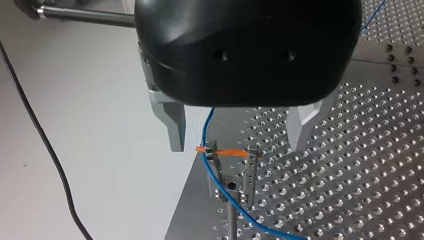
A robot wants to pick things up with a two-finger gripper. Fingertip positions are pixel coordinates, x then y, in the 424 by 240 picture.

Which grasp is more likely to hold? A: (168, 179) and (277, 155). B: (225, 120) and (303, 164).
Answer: A

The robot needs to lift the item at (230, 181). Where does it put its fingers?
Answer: [[218, 211], [245, 146]]

